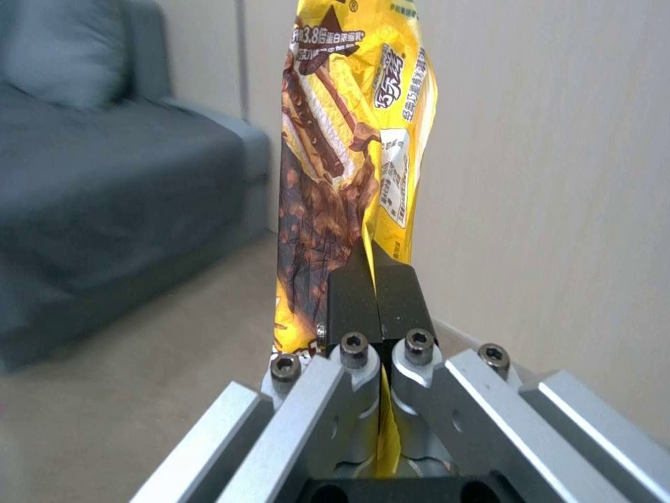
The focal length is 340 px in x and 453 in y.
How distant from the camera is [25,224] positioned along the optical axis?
63.2 centimetres

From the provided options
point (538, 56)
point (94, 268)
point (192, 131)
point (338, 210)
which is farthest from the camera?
point (192, 131)

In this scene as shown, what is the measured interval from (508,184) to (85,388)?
3.086ft

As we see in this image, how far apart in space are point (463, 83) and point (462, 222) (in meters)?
0.23

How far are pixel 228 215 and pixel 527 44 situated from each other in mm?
807

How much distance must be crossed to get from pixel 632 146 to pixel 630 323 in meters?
0.25

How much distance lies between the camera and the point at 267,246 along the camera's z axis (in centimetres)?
119.1

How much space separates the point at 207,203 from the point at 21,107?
0.64 metres

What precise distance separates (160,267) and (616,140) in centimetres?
98.0

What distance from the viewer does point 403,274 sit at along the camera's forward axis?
0.13 meters

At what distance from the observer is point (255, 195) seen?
1097 mm

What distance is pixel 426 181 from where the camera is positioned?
2.583ft

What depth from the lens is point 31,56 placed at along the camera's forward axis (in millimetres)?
1197

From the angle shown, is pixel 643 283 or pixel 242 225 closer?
pixel 643 283

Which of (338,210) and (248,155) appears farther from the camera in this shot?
(248,155)

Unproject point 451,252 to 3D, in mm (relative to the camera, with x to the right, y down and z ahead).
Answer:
(273, 0, 812)

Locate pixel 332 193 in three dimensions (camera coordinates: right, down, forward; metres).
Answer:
(-0.002, -0.020, 0.154)

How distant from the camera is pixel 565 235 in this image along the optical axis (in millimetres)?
640

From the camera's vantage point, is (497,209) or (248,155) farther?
(248,155)

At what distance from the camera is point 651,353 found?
0.62m

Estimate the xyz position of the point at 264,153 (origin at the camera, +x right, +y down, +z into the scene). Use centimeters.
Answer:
(-23.0, -23.7, 108.5)

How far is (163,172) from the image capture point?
2.754 ft

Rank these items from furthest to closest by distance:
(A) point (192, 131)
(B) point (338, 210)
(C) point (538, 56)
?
1. (A) point (192, 131)
2. (C) point (538, 56)
3. (B) point (338, 210)
